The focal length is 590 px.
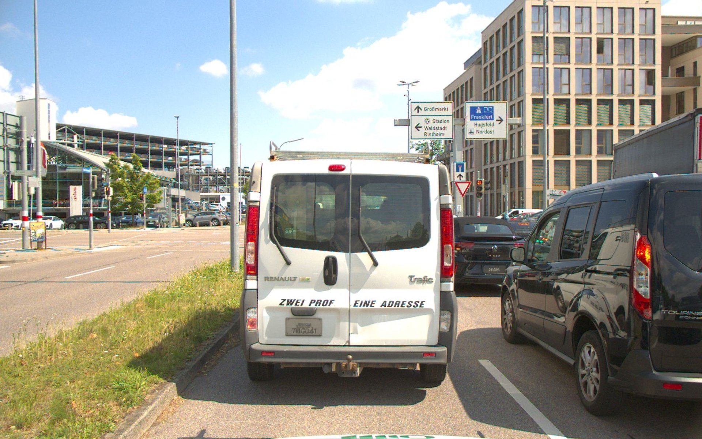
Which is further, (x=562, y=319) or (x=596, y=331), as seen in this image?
(x=562, y=319)

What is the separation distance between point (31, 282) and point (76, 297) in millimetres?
3750

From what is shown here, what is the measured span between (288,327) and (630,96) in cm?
7645

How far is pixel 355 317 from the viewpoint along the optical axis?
4.80 meters

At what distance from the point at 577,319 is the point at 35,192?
3020cm

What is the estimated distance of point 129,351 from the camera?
19.3 feet

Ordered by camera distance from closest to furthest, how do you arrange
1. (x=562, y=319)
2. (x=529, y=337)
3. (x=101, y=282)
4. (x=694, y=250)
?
(x=694, y=250) → (x=562, y=319) → (x=529, y=337) → (x=101, y=282)

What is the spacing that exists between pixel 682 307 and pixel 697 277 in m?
0.22

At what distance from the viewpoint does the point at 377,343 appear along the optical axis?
4814 mm

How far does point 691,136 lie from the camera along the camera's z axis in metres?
12.6

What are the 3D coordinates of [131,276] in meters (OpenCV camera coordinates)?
(-5.68, 1.46, 14.91)

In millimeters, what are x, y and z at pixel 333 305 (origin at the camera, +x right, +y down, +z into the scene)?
(-187, 688, 4758)

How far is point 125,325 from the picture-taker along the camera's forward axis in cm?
725

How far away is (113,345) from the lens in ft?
20.6

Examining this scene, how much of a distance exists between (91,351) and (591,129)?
73.4 metres

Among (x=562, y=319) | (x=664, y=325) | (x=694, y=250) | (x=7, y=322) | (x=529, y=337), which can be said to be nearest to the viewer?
(x=664, y=325)

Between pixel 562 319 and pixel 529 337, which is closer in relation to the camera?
pixel 562 319

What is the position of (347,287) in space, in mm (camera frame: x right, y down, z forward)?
(-78, 559, 4849)

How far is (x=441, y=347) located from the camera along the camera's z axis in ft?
15.8

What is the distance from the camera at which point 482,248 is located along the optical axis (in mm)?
11514

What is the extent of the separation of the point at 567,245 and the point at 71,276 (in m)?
13.4

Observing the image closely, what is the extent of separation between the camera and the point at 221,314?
7726mm

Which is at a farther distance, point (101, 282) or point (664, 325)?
point (101, 282)
